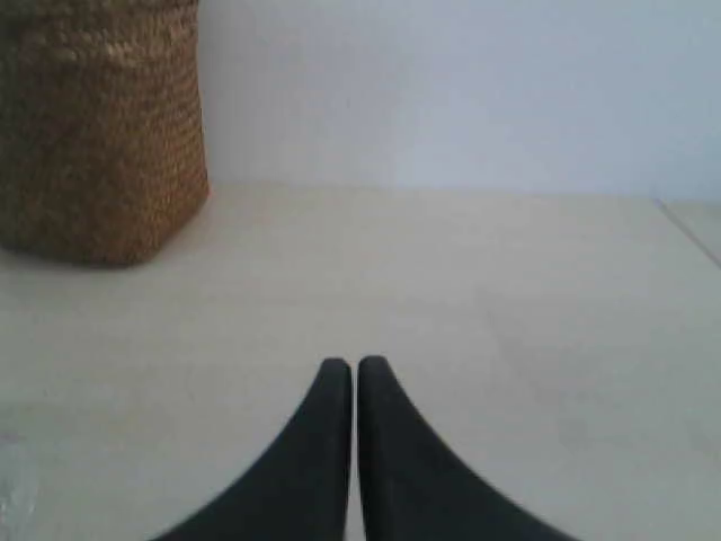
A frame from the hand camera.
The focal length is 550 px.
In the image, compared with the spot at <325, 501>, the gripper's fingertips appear higher.
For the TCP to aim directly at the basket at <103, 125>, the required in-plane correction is 0.191 m to the left and 0.009 m up.
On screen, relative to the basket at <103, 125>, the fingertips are lower.
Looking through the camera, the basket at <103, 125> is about 0.427 m away.
